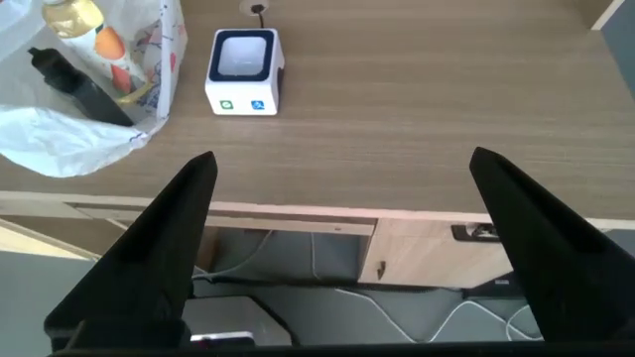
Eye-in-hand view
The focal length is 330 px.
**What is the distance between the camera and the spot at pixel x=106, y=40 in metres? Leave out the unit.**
0.426

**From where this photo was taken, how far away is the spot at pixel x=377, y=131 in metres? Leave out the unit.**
0.461

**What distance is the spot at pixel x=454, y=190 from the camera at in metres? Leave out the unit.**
0.416

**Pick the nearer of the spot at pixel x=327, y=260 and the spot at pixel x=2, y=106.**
spot at pixel x=2, y=106

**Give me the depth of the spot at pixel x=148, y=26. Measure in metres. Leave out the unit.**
0.544

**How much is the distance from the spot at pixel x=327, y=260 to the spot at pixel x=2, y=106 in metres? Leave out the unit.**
0.889

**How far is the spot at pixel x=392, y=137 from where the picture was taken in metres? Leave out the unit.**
0.456

